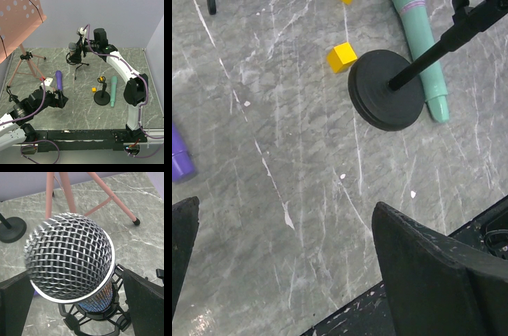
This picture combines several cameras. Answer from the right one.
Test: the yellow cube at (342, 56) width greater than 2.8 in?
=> no
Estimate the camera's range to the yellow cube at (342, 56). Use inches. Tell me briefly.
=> About 15 in from the camera.
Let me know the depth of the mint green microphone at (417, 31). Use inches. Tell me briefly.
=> Roughly 17 in.
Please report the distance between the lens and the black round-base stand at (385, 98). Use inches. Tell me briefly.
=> 16 in or so.
